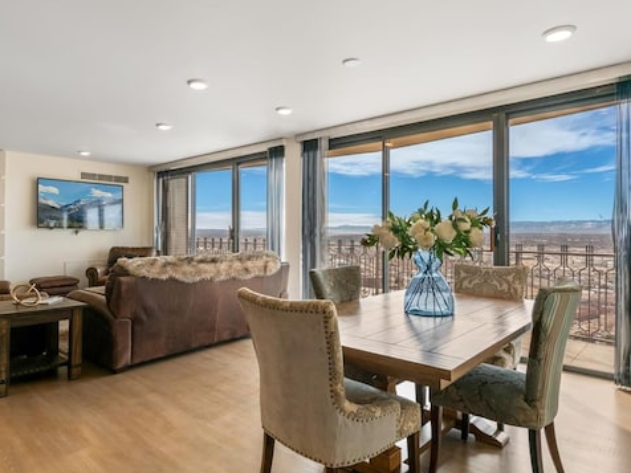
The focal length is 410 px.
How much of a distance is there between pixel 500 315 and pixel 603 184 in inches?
108

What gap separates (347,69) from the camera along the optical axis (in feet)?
10.4

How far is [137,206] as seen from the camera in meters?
7.61

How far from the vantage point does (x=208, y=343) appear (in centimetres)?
405

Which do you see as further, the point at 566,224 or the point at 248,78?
the point at 566,224

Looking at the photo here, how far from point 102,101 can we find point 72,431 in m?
2.94

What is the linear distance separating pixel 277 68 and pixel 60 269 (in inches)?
220

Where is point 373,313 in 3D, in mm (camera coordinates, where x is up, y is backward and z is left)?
(-425, -2295, -311)

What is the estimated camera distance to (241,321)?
4365 millimetres

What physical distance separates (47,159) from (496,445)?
712 centimetres

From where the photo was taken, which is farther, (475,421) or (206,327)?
(206,327)

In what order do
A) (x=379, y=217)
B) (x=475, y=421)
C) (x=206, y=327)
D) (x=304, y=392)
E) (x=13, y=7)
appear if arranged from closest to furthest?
(x=304, y=392) < (x=13, y=7) < (x=475, y=421) < (x=206, y=327) < (x=379, y=217)

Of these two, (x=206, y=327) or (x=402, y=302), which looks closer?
(x=402, y=302)

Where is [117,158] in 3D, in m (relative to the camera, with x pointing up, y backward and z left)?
(1.34, -6.70, 3.41)

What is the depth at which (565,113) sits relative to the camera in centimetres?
384

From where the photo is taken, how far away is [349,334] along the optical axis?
1842 mm

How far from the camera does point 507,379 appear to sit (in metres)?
2.02

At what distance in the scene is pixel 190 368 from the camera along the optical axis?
3.52 metres

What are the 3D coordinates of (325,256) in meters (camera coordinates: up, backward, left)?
(-0.25, -5.16, -0.11)

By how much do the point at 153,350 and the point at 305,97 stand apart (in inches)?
107

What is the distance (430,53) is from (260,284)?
2.72 metres

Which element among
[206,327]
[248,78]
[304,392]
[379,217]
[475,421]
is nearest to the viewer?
[304,392]

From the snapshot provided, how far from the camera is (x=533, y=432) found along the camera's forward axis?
1.84 metres
